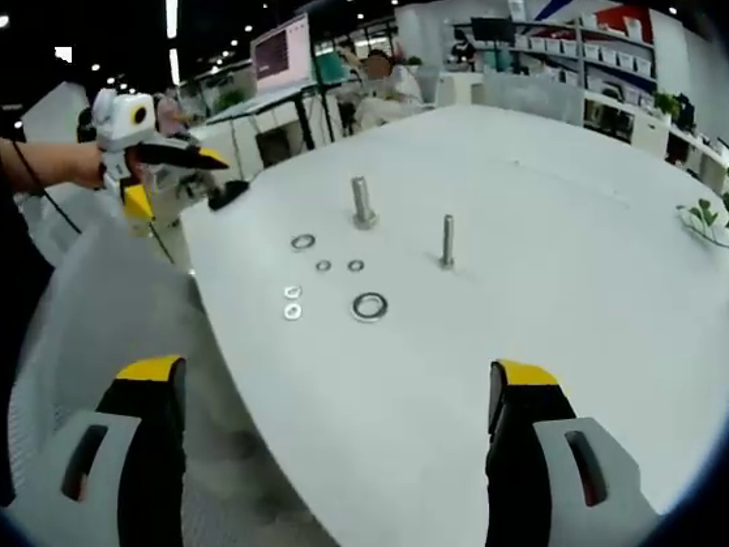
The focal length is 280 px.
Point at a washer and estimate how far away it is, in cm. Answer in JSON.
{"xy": [374, 299], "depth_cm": 26.0}
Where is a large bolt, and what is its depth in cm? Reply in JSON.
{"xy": [365, 217], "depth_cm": 36.2}
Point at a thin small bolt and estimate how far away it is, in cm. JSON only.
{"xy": [447, 263], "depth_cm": 27.2}
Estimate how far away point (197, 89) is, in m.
3.603
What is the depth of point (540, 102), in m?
0.709
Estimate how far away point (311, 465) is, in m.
0.144
